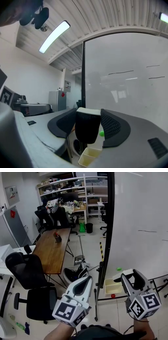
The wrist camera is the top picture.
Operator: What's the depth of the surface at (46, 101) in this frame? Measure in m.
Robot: Approx. 2.061m
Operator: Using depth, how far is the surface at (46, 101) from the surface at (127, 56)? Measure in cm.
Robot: Approx. 296.5cm
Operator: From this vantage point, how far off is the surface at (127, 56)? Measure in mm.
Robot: Approx. 197mm
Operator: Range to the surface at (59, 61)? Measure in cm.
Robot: Approx. 257.1cm
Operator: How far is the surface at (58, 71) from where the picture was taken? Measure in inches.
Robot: Approx. 116.9in
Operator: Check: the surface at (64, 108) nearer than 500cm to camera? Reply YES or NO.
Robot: YES
